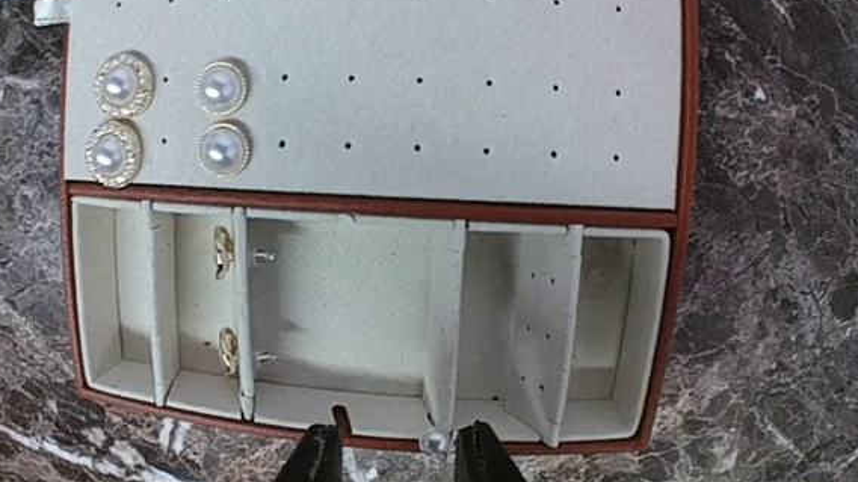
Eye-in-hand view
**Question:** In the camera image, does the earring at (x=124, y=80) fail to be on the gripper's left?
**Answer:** no

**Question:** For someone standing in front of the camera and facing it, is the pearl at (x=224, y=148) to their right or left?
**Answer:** right

